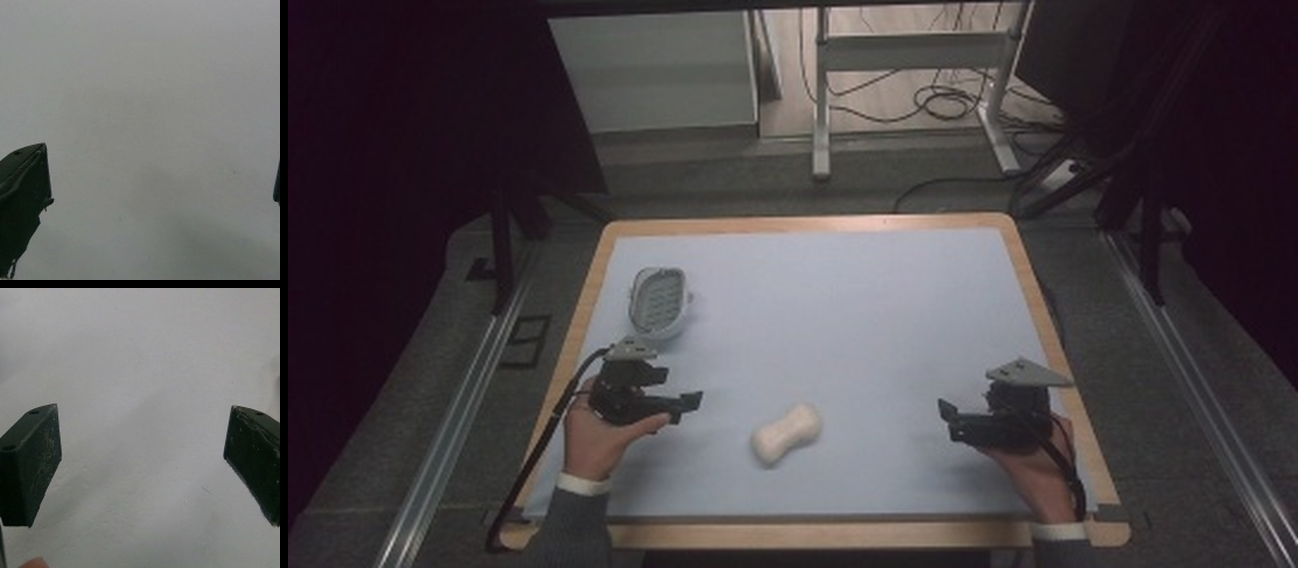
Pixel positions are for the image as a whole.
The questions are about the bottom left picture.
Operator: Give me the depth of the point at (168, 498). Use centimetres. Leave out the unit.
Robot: 15.1
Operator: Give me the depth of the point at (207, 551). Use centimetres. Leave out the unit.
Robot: 14.4
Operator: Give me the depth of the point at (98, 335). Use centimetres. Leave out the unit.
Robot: 18.9
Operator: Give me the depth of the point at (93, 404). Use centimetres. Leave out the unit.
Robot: 16.5
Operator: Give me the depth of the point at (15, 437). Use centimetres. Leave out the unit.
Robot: 7.7
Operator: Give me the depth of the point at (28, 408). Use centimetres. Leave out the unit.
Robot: 15.3
